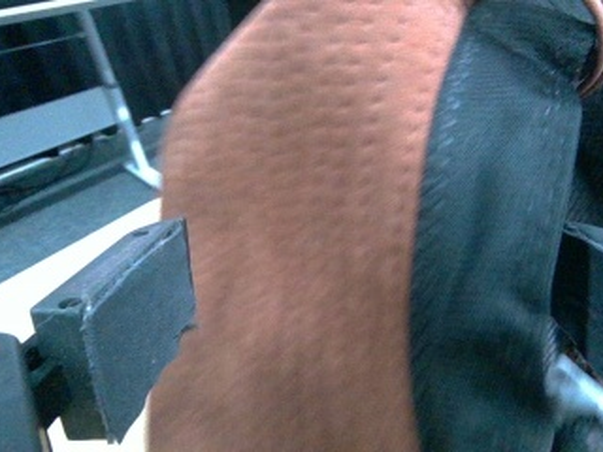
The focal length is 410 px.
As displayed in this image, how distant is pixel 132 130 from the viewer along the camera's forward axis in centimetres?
170.9

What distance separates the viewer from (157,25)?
2088 millimetres

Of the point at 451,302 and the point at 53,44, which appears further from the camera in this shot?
the point at 53,44

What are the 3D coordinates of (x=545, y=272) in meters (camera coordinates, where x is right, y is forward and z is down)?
(0.050, 0.080, 0.010)

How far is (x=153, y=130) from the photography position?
86.10 inches

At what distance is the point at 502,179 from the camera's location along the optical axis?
0.096 m

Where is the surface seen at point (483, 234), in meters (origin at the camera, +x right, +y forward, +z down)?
(0.043, 0.094, 0.002)

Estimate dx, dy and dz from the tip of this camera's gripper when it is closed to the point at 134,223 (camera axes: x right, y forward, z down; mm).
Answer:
(-215, 389, -11)

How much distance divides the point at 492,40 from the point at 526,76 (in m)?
0.013

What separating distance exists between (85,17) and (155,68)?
0.759 meters

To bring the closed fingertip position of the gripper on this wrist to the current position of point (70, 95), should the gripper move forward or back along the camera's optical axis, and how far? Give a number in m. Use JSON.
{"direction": "forward", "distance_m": 1.506}

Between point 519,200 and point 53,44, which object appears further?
point 53,44

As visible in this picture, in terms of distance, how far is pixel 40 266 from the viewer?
17.83 inches

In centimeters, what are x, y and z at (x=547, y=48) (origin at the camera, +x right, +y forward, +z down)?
(6.5, 10.3, -4.7)

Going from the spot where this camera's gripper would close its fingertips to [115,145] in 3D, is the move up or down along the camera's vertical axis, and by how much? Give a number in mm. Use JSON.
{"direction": "up", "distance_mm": 396}

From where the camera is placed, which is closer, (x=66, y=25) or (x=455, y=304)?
(x=455, y=304)

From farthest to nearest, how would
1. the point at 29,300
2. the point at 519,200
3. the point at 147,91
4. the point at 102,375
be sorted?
the point at 147,91 > the point at 29,300 > the point at 519,200 > the point at 102,375

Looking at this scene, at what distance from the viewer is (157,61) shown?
215.5 centimetres

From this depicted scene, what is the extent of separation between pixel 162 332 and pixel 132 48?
229.1 cm

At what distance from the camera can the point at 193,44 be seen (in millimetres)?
2260

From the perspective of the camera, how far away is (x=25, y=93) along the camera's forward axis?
1.684m

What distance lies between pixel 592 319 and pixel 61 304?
97mm

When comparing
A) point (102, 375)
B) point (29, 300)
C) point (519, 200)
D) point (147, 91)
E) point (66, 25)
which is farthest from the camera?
point (147, 91)

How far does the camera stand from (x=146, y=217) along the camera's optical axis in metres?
0.509

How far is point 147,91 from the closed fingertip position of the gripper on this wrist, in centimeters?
234.2

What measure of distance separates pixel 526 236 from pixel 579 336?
0.025 metres

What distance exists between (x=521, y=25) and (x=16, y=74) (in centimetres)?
198.4
